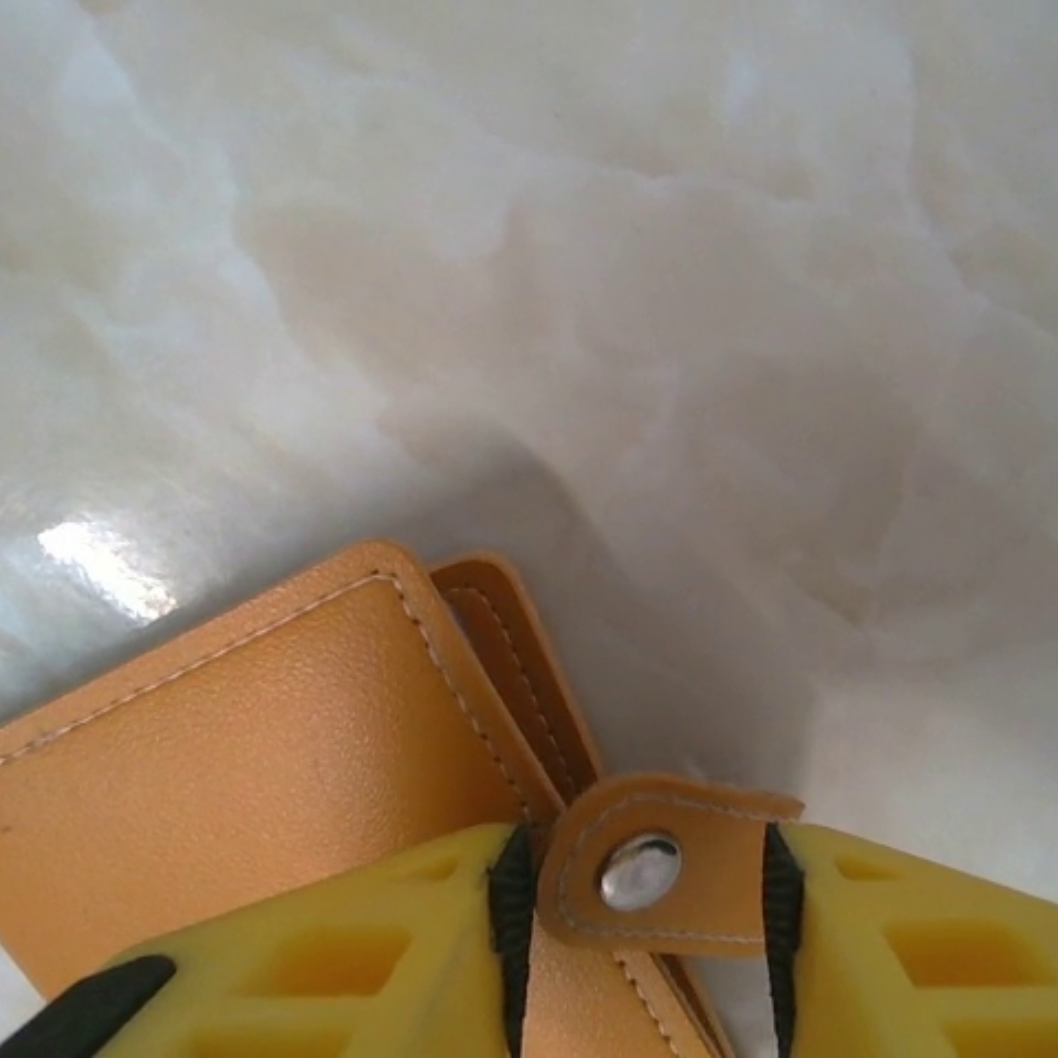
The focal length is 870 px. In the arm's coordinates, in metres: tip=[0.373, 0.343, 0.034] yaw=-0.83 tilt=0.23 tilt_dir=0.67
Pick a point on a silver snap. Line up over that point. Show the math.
Silver snap: at (640, 871)
Where the gripper would land: (649, 865)
Offset right in the image ≈ -0.001 m
Offset up in the image ≈ 0.000 m
Image right, in the arm's axes = (cos(yaw), sin(yaw)) = (cos(-0.83), sin(-0.83)) = (0.675, -0.738)
Image up, in the arm's axes = (-sin(yaw), cos(yaw)) = (0.738, 0.675)
Move = offset right × image right + offset up × image up = -0.001 × (0.675, -0.738) + 0.000 × (0.738, 0.675) = (-0.001, 0.001) m
Target = tip + move = (0.373, 0.343) + (-0.001, 0.001) = (0.372, 0.344) m
Distance to move = √((-0.001)² + 0.001²) = 0.001 m
Lined up before the move (within 0.02 m)? 0.001 < 0.02, so yes
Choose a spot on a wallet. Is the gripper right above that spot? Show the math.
Wallet: at (375, 706)
Where the gripper would land: (649, 865)
Offset right in the image ≈ -0.029 m
Offset up in the image ≈ 0.017 m
Image right, in the arm's axes = (cos(yaw), sin(yaw)) = (cos(-0.83), sin(-0.83)) = (0.675, -0.738)
Image up, in the arm's axes = (-sin(yaw), cos(yaw)) = (0.738, 0.675)
Move = offset right × image right + offset up × image up = -0.029 × (0.675, -0.738) + 0.017 × (0.738, 0.675) = (-0.007, 0.033) m
Target = tip + move = (0.373, 0.343) + (-0.007, 0.033) = (0.366, 0.376) m
Distance to move = √((-0.007)² + 0.033²) = 0.034 m
Lined up (within 0.02 m)? 0.034 ≥ 0.02, so no
